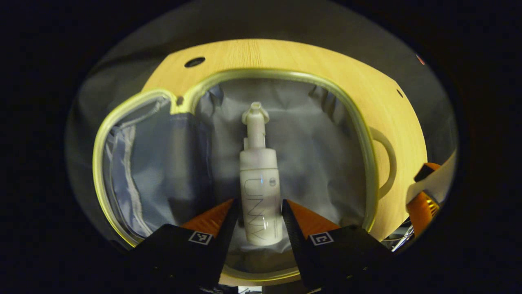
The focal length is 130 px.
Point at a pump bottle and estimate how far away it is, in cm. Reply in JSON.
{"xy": [259, 196], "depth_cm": 12.0}
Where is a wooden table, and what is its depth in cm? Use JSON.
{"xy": [285, 55], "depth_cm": 27.0}
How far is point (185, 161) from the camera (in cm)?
11.3
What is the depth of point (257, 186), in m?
0.122
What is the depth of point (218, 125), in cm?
18.6
